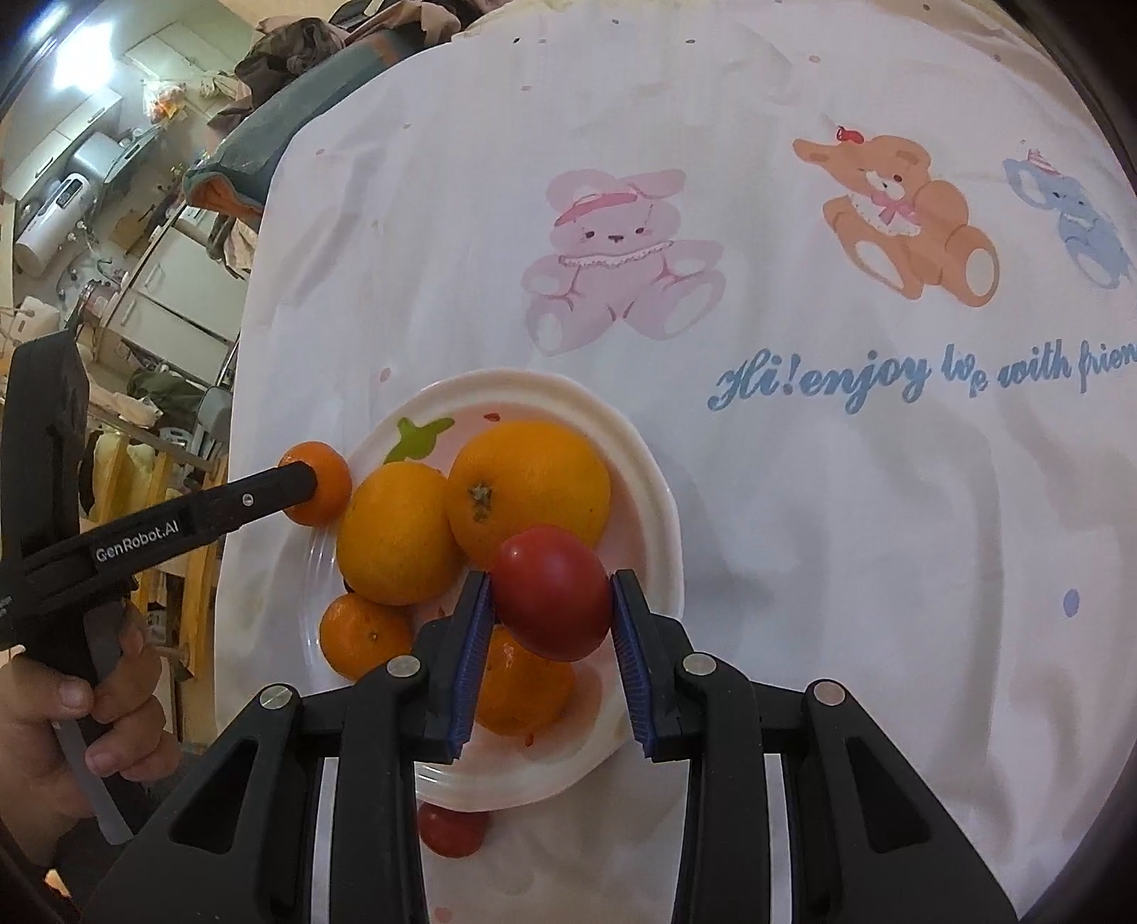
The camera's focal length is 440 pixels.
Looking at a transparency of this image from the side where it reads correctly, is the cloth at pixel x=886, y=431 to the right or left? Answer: right
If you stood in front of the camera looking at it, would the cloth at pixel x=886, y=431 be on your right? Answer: no
